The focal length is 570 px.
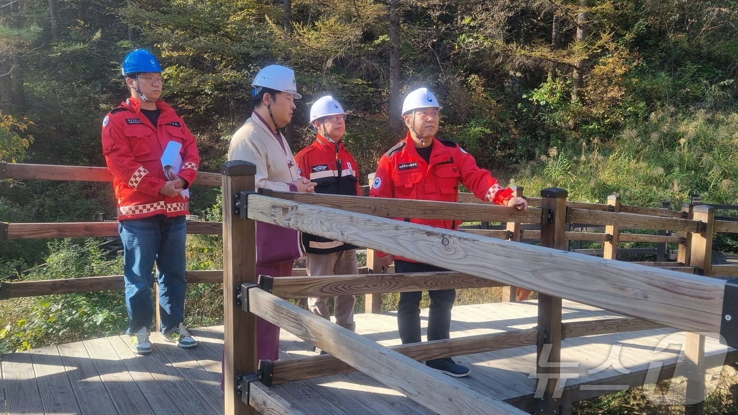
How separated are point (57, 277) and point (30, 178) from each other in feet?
13.7

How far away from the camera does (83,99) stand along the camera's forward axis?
69.1 feet

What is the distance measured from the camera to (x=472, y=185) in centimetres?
364

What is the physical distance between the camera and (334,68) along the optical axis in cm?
1861

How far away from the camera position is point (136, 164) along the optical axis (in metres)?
3.61

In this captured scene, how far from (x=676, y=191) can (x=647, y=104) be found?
18.2 ft

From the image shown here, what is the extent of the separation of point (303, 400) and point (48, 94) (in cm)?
2095

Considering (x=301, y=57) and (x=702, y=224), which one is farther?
(x=301, y=57)

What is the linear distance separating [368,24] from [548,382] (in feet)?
50.2

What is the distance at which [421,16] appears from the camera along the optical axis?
68.3 ft

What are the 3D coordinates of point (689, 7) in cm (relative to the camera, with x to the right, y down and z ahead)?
(1010, -630, 1795)

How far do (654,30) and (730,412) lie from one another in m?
16.6

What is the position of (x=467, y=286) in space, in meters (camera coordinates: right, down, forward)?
(0.59, 0.47, 3.39)

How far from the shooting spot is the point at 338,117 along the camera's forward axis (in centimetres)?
386

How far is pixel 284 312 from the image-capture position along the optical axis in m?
2.20

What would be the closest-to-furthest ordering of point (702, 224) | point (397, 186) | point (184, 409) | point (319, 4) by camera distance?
point (184, 409)
point (397, 186)
point (702, 224)
point (319, 4)

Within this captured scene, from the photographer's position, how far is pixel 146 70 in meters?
3.68

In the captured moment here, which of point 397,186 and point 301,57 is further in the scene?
point 301,57

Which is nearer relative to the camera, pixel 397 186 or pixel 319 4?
pixel 397 186

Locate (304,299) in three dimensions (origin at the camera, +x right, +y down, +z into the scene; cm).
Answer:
(-89, 128, 791)

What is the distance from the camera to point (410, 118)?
3641 mm

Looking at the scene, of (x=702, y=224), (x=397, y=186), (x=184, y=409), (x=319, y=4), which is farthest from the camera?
(x=319, y=4)

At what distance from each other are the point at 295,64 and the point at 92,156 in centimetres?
810
